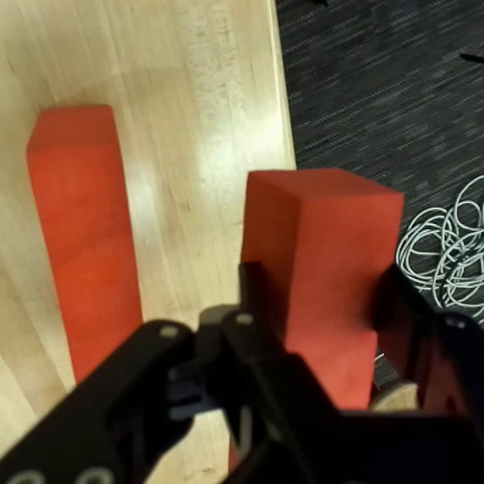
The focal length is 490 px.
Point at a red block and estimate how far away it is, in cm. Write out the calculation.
Pixel: (333, 269)
Edge pixels: (241, 271), (376, 295)
Size in the image = √((376 − 241)² + (295 − 271)²) = 137 px
Real size ≈ 4.4 cm
Depth = focal length × real size ÷ size in the image = 490 × 4.4 ÷ 137 = 15.7 cm
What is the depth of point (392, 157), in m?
1.471
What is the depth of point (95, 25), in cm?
23.9
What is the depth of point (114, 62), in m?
0.249
